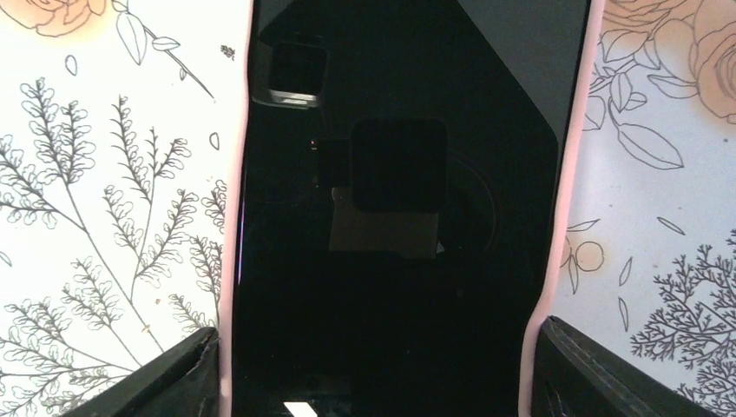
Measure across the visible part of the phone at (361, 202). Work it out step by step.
Physical size ≈ 7.7 cm
Opposite edges: (241, 189), (550, 223)
Apparent size = √((550 - 241)² + (223 - 189)²) = 311 px
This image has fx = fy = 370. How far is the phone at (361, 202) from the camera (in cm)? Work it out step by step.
Distance from the camera = focal length · physical size / apparent size = 370 · 7.7 / 311 = 9.2 cm
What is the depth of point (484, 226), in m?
0.09
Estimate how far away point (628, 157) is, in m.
0.10
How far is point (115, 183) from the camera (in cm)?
9.2
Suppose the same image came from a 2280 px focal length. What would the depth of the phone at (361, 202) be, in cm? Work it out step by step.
Distance from the camera = focal length · physical size / apparent size = 2280 · 7.7 / 311 = 56.5 cm
